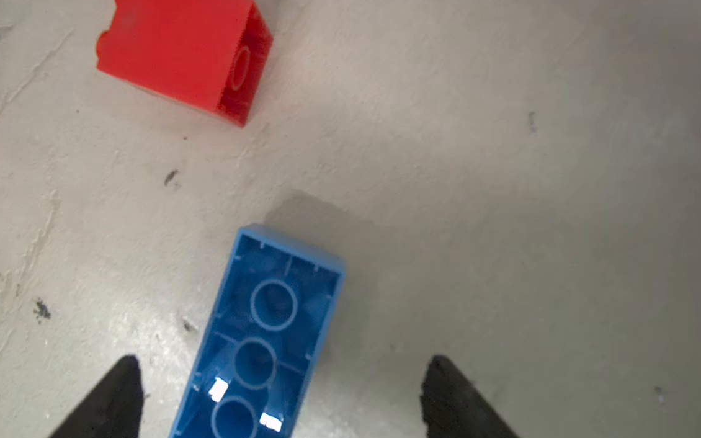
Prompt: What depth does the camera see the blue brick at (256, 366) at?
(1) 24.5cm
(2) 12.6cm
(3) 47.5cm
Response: (2)

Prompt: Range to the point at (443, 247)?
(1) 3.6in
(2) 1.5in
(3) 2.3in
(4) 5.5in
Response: (4)

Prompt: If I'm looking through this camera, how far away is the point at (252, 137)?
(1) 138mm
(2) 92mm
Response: (1)

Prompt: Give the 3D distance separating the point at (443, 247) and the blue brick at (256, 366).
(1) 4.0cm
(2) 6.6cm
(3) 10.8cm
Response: (2)

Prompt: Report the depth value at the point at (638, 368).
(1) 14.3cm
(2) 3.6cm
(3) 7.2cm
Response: (1)

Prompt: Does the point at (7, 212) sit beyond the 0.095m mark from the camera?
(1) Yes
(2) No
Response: (1)

